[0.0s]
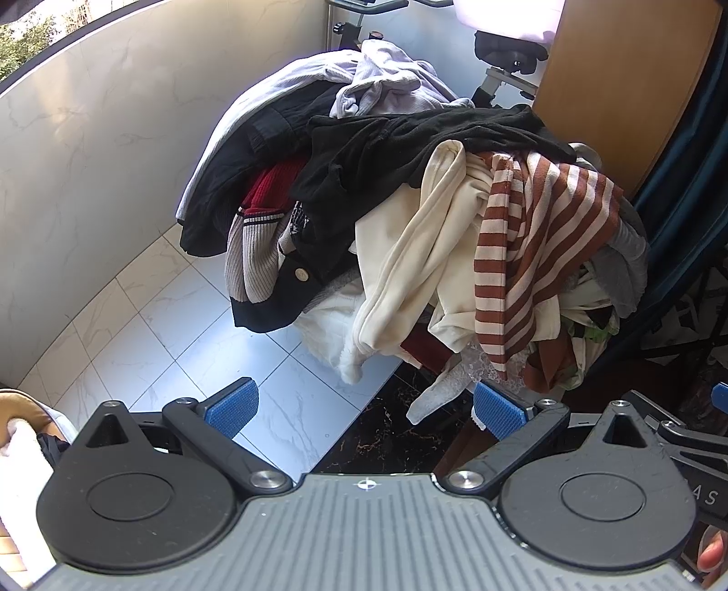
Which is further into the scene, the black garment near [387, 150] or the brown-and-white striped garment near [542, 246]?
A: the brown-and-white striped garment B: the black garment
B
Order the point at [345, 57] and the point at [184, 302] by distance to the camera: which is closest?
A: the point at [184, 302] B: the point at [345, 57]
B
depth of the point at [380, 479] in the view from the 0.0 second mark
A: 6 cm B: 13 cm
A
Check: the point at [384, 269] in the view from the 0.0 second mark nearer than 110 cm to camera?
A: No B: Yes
B
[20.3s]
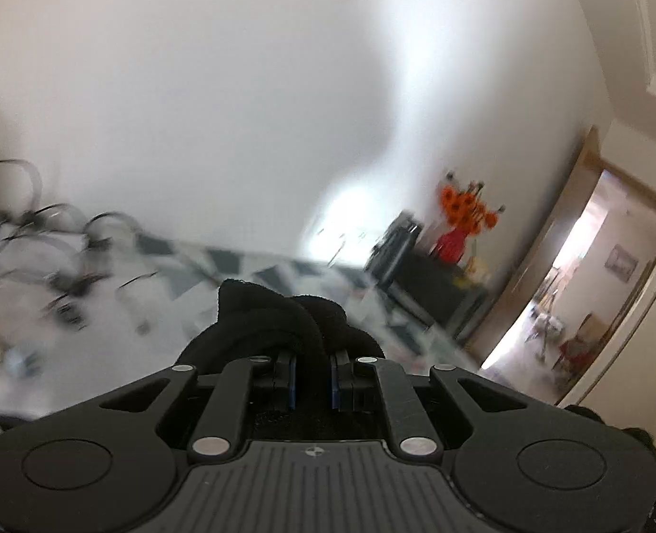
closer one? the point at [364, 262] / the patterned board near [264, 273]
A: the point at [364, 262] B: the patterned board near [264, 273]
B
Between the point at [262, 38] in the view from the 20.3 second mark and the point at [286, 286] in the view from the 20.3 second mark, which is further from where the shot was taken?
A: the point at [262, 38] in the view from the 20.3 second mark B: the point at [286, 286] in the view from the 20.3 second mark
B
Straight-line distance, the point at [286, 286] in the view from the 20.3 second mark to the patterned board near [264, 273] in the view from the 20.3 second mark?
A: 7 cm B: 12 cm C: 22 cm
A
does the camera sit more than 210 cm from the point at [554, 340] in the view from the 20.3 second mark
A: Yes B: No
A
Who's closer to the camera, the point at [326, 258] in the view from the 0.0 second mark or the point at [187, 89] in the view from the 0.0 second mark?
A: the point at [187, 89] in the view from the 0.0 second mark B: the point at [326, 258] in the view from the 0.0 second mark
B
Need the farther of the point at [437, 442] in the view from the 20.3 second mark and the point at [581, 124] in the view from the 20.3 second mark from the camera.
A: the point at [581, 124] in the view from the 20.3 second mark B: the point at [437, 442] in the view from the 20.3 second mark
A
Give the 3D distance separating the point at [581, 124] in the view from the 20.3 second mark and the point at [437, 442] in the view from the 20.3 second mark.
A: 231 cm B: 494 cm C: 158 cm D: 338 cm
A
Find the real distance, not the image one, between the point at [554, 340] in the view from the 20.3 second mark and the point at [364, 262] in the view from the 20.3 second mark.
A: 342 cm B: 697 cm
A
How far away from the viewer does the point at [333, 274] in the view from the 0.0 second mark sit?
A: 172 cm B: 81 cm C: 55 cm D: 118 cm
C
